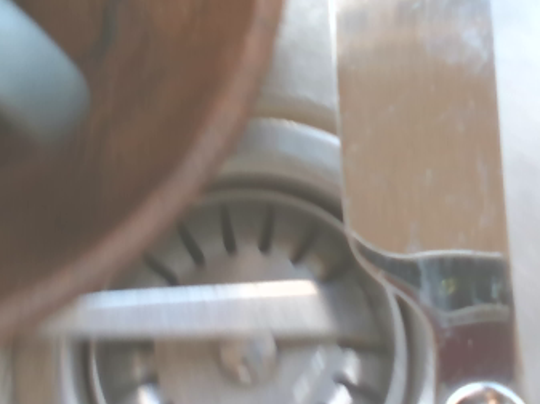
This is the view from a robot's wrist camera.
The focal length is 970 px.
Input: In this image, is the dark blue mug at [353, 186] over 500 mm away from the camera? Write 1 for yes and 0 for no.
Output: This image doesn't seem to have a dark blue mug in it.
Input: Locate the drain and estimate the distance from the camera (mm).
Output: [236, 359], 233 mm
